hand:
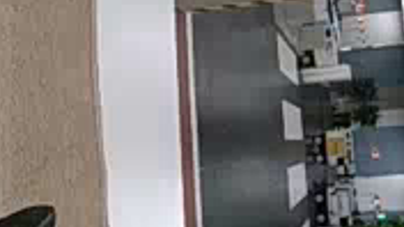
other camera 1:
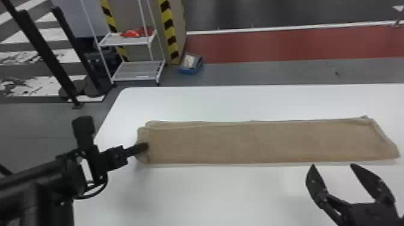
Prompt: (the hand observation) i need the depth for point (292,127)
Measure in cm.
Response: 726.8 centimeters.

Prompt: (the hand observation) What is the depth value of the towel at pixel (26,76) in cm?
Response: About 35.4 centimeters.

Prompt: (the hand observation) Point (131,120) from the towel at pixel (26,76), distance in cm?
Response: That's roughly 18.6 centimeters.

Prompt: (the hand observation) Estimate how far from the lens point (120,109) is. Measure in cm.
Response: Around 50.9 centimeters.

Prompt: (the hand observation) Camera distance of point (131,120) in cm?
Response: Point (131,120) sits about 53.2 centimeters away.

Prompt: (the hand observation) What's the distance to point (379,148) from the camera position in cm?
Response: Roughly 848.7 centimeters from the viewpoint.

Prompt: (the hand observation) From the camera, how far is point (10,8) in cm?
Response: 34.3 centimeters from the camera.

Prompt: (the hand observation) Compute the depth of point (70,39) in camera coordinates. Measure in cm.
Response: The depth is 40.7 centimeters.

